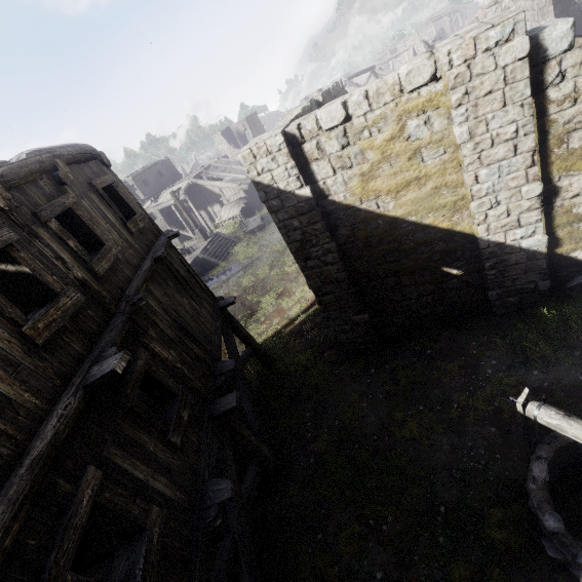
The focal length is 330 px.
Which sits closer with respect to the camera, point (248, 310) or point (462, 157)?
point (462, 157)

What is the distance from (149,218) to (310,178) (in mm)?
4898

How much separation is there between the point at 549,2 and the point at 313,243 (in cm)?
1978

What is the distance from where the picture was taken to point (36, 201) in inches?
230

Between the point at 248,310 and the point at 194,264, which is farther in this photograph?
the point at 194,264

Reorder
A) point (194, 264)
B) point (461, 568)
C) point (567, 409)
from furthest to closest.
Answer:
point (194, 264) → point (567, 409) → point (461, 568)

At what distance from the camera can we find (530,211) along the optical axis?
23.4 ft

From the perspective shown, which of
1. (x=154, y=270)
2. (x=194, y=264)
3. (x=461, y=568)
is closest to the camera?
(x=461, y=568)

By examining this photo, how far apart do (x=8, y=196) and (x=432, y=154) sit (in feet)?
26.0

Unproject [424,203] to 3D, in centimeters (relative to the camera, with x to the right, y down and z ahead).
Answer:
(325, -211, 789)

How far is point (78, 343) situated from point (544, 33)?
9243 millimetres

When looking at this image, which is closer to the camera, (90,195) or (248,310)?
(90,195)

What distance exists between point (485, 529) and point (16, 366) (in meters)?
7.24

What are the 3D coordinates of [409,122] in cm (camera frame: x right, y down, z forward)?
(253, -359, 699)

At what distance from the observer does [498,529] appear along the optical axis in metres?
5.17

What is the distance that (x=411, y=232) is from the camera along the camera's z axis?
27.6 feet

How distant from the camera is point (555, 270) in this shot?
810 centimetres

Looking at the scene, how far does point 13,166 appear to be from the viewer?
18.6ft

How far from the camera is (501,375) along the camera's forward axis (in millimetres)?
7339

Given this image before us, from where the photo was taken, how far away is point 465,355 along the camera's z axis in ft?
28.5

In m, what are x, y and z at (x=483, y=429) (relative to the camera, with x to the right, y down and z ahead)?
(4.17, 2.98, 6.91)

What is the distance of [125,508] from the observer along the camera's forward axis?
4192 mm

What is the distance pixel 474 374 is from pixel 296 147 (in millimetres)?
7118
